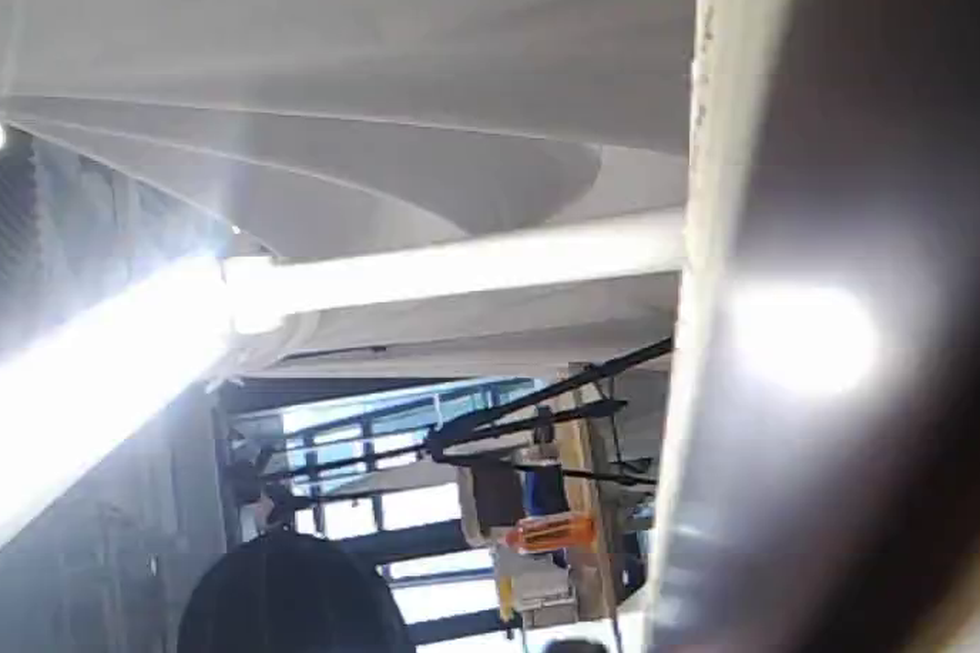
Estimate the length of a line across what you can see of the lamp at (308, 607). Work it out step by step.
True size: about 62.6 cm
Edge pixels: (179, 635), (388, 591)
Apparent size = sqrt((388 - 179)^2 + (635 - 591)^2) = 214 px
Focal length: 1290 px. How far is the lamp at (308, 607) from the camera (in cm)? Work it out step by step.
Depth = focal length * true size / apparent size = 1290 * 62.6 / 214 = 377.4 cm
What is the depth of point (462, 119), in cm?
215.9
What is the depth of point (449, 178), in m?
2.407
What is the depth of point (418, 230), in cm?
256.0
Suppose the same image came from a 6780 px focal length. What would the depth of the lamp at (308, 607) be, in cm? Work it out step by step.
Depth = focal length * true size / apparent size = 6780 * 62.6 / 214 = 1983.3 cm
